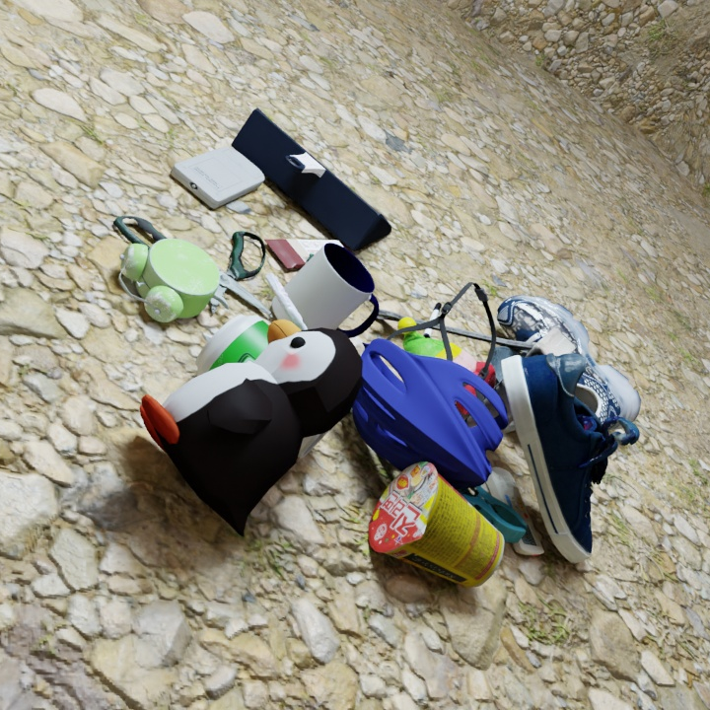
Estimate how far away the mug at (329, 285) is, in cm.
107.8
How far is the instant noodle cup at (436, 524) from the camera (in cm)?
90.7
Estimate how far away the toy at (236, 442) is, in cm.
79.1
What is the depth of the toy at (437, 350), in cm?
116.4
